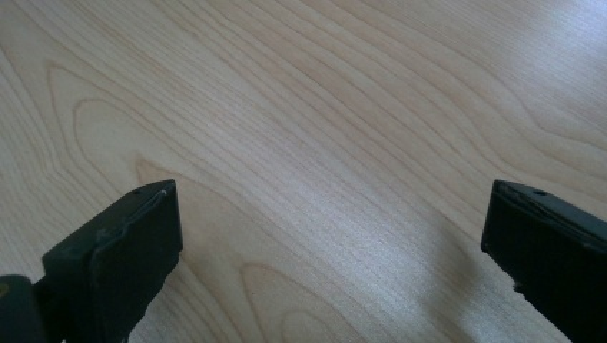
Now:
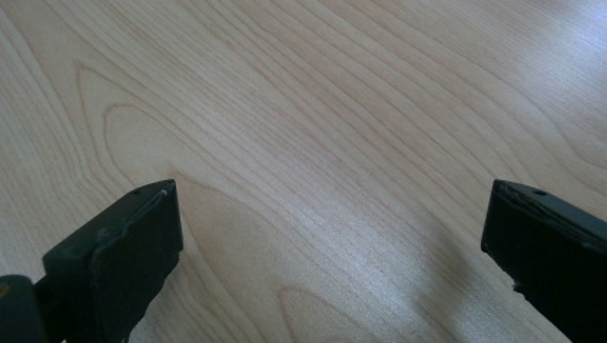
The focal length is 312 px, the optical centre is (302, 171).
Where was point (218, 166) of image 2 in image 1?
[183, 153]
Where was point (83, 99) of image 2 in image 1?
[54, 96]
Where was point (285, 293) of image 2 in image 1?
[246, 270]
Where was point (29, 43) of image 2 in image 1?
[0, 45]
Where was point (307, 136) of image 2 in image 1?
[270, 120]
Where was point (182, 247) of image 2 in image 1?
on the gripper
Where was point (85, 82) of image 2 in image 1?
[55, 79]
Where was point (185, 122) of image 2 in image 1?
[152, 112]
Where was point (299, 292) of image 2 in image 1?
[260, 268]
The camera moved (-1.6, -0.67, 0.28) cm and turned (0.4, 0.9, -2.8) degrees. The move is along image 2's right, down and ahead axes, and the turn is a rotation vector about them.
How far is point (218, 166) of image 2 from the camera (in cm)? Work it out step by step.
In image 1: (183, 153)
Lens distortion: small
With the camera's turn undone = (183, 153) rotated by (-0.4, -0.9, 2.8) degrees = (178, 149)
Disparity in x = 178 - 218 = -40 px
Pixels from centre = 178 - 302 = -124 px
Depth = (focal length * move right - pixels from centre * move ahead) / disparity = (312 * (-1.6) - (-124) * 0.28) / (-40) = (-499.2 - (-34.72)) / (-40) = -464.48 / (-40) = 11.6 cm
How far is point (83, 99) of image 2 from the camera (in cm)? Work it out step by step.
In image 1: (54, 96)
Lens distortion: small
With the camera's turn undone = (54, 96) rotated by (-0.4, -0.9, 2.8) degrees = (50, 85)
Disparity in x = 50 - 83 = -33 px
Pixels from centre = 50 - 302 = -252 px
Depth = (focal length * move right - pixels from centre * move ahead) / disparity = (312 * (-1.6) - (-252) * 0.28) / (-33) = (-499.2 - (-70.56)) / (-33) = -428.64 / (-33) = 13.0 cm
